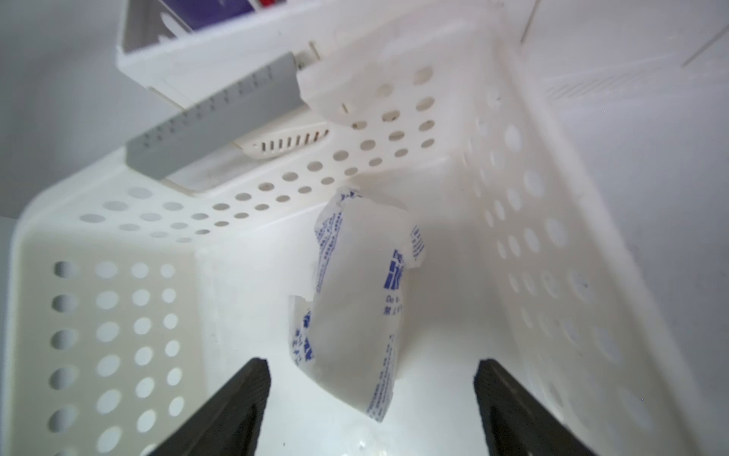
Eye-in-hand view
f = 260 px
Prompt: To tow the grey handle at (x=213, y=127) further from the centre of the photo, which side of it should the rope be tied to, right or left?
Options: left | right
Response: left

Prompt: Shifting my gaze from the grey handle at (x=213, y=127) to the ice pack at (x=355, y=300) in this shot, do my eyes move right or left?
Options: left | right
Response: right

